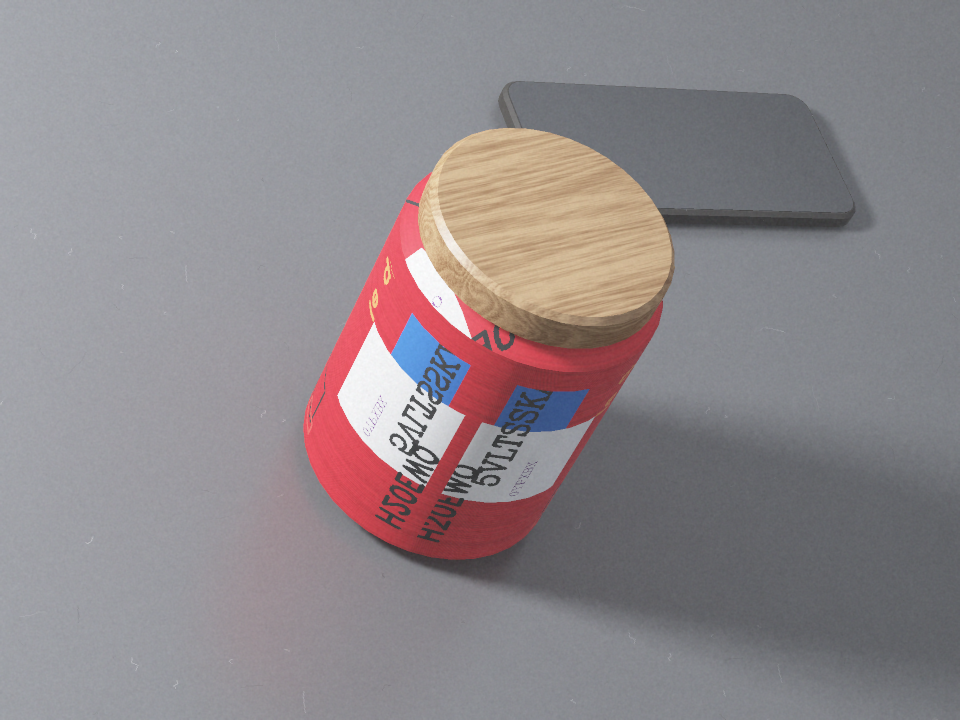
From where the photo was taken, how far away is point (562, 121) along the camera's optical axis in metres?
1.035

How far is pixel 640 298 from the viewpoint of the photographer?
31.72 inches

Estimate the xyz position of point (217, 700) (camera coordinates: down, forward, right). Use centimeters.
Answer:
(10.6, 81.1, -8.2)

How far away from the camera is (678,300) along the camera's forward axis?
1005 millimetres

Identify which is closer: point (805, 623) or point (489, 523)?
point (489, 523)

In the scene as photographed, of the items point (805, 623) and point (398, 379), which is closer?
point (398, 379)

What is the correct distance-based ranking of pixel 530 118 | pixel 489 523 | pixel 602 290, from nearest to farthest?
pixel 602 290, pixel 489 523, pixel 530 118

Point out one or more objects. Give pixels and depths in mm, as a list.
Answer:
- jar (488, 342): 797 mm

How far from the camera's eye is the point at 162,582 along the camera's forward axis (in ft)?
2.732

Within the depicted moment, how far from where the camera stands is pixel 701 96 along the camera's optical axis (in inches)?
42.40

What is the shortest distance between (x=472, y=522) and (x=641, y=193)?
122mm

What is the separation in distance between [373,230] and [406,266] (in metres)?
0.163

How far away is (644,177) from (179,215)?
198 millimetres

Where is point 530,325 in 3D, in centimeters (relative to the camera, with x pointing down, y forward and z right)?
(-1.0, 79.1, 1.5)

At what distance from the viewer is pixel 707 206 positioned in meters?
1.033

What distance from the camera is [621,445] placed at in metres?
0.944

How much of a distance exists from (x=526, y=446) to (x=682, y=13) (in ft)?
1.146

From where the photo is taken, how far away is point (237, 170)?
965mm
